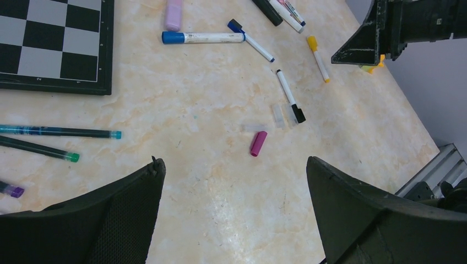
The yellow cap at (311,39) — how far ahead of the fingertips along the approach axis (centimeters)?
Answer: Around 38.9 cm to go.
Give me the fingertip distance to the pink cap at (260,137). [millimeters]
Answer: approx 210 mm
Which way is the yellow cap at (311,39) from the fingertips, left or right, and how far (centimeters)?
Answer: Probably 15.6 cm right.
